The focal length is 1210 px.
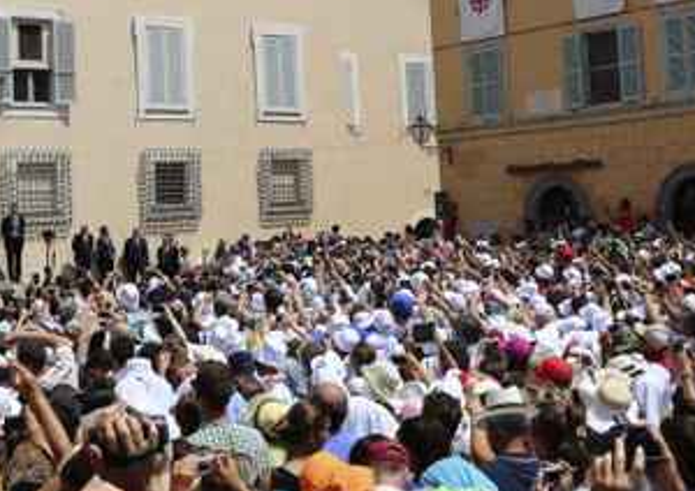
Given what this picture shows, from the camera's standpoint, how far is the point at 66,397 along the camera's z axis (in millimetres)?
6119

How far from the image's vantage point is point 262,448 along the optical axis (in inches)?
210

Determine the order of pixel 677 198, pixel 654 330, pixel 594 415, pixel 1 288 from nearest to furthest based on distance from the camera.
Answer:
pixel 594 415
pixel 654 330
pixel 1 288
pixel 677 198

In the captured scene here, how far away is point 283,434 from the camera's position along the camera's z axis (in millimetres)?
5520

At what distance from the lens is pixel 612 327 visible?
34.5ft

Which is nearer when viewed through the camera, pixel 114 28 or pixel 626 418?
pixel 626 418

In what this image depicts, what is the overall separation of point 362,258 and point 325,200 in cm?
1119

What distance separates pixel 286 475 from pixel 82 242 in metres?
20.1

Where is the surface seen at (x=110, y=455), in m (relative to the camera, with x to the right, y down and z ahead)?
(-0.57, 0.51, 2.89)

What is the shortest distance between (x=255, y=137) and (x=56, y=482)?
26.0 meters

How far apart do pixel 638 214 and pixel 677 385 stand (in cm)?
2062

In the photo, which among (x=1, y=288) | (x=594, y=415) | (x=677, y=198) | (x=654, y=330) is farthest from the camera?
(x=677, y=198)

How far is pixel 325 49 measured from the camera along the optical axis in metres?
30.7

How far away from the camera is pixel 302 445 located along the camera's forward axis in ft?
17.7

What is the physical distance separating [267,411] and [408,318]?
5.38 metres

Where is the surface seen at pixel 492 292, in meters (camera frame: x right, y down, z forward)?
(1.51, 0.49, 12.97)

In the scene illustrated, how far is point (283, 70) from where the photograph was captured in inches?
1171

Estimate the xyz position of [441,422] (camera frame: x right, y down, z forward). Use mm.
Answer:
(411, 785, 5468)

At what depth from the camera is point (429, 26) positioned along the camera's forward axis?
33.6 metres

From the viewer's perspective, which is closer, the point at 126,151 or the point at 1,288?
the point at 1,288

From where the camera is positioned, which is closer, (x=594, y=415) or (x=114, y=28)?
(x=594, y=415)

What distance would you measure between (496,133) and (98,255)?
1065 cm

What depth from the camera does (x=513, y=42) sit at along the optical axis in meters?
29.5
